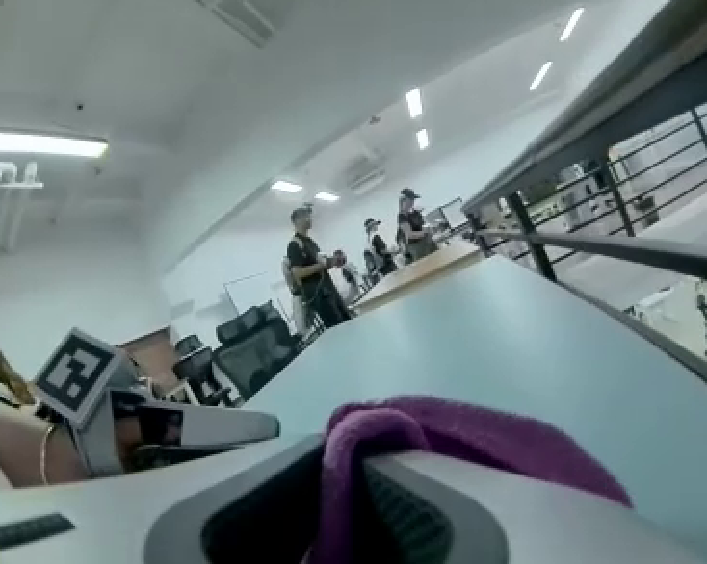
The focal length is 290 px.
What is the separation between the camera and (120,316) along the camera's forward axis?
10.045 feet

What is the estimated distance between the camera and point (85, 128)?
2098mm

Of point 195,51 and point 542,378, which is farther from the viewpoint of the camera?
point 195,51

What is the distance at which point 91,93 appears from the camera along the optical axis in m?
1.847

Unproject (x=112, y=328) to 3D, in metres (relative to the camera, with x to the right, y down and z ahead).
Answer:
(-2.994, 0.561, 2.923)

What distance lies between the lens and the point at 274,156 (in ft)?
9.202

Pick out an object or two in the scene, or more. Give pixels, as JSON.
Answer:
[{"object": "cloth", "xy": [484, 443]}]

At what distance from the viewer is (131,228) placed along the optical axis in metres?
3.609

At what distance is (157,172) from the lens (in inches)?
131.13

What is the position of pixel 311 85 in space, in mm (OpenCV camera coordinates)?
(-389, -1929, 2529)

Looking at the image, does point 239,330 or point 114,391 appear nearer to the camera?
point 114,391

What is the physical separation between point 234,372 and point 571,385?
70.53 inches

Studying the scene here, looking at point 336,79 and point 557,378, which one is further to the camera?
point 336,79

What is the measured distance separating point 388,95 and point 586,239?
2.495 meters

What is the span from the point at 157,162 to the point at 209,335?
262.3 centimetres

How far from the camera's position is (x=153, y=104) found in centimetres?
249.9

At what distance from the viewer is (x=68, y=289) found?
259.8 cm

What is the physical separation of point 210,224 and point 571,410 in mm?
3642
